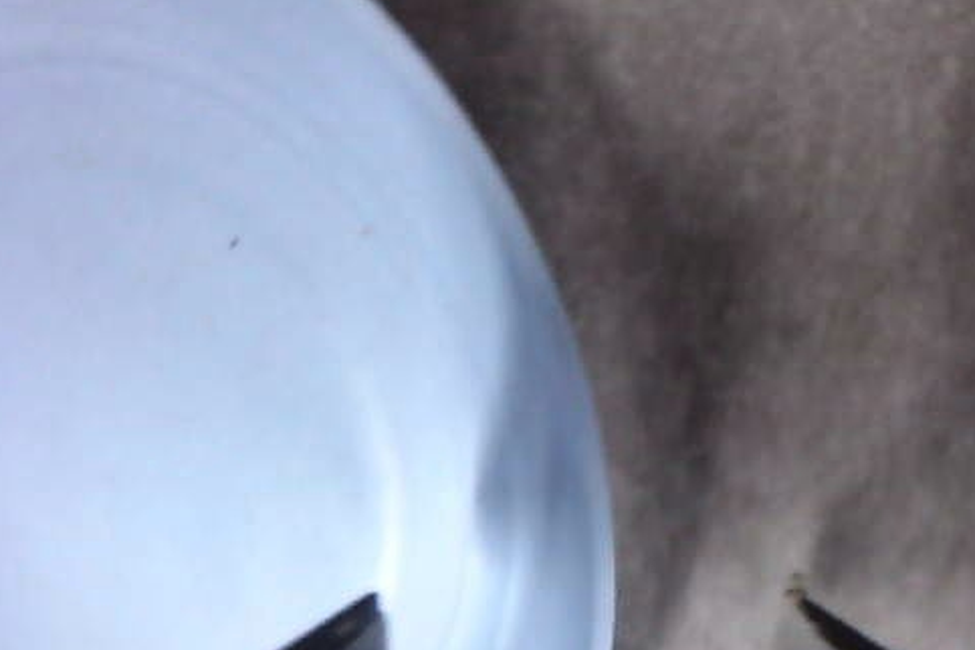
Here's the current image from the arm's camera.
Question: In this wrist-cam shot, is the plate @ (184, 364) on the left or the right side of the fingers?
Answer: Left, judging by the image.

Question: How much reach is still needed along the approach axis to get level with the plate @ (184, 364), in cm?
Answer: Still 3.6 centimetres.

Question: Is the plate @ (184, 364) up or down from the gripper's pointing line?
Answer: Move up.

